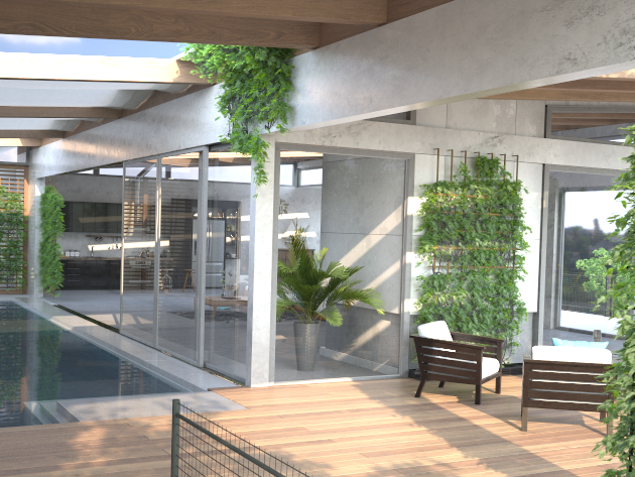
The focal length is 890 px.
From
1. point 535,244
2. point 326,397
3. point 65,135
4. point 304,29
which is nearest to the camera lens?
point 304,29

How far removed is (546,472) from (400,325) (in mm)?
4210

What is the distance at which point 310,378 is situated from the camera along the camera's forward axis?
32.8ft

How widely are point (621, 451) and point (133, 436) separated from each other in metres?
3.93

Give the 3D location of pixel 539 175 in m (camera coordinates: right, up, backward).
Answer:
(2.85, 0.80, -11.44)

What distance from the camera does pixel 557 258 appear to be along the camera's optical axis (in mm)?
11649

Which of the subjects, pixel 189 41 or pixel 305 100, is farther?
pixel 305 100

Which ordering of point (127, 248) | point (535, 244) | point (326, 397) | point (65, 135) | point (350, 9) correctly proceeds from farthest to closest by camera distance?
point (65, 135)
point (127, 248)
point (535, 244)
point (326, 397)
point (350, 9)

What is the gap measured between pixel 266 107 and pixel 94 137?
25.7 feet

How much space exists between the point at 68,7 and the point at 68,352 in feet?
20.8

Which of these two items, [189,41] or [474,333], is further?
[474,333]

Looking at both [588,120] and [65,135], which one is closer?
[588,120]

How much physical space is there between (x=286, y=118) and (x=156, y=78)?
7.64 ft

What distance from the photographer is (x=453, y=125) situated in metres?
10.8

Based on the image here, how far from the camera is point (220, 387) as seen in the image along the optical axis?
9.52 metres

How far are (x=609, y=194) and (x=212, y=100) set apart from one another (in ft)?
17.9

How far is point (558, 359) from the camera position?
7.71 metres

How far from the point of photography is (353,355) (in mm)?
10240

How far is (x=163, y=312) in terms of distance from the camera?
12318 mm

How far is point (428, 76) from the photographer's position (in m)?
6.75

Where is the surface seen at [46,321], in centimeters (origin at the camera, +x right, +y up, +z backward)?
(-492, -151, -1632)

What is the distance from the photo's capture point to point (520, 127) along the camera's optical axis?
11.3 meters

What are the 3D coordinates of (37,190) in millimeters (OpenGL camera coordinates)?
(-6447, 1112, -20759)
